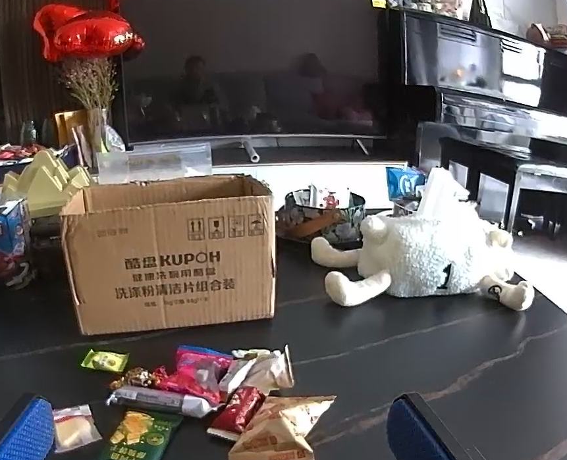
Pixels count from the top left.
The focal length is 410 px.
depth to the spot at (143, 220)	39.3 centimeters.
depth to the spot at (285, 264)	62.7 centimeters.
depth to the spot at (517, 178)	156.1 centimeters.
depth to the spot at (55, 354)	38.4 centimeters.
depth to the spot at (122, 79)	161.7 centimeters.
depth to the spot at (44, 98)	163.0 centimeters.
